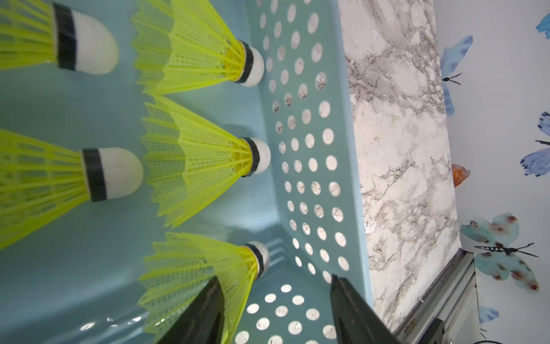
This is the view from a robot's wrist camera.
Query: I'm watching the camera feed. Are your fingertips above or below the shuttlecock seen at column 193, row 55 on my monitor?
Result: The fingertips appear below the shuttlecock seen at column 193, row 55 in the image.
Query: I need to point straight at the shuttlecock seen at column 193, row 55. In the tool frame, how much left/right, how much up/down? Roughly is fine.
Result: Shift 5 cm left and 10 cm up.
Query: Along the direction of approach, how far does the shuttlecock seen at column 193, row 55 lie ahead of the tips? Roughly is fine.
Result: 7 cm more.
